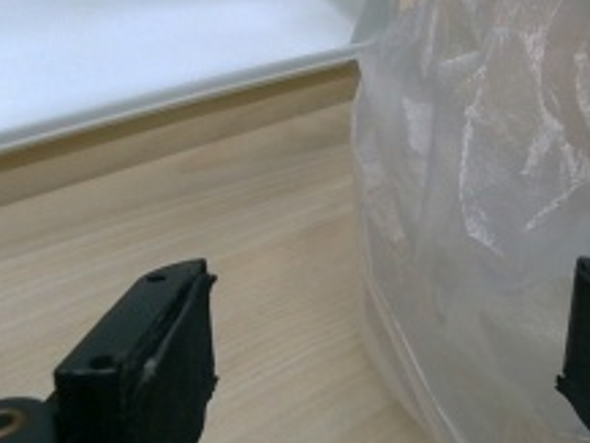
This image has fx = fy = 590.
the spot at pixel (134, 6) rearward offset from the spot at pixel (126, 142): 8 centimetres
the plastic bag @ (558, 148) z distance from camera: 14 centimetres
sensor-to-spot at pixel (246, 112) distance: 30 centimetres
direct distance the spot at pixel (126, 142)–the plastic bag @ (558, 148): 19 centimetres
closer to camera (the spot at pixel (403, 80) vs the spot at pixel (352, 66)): the spot at pixel (403, 80)
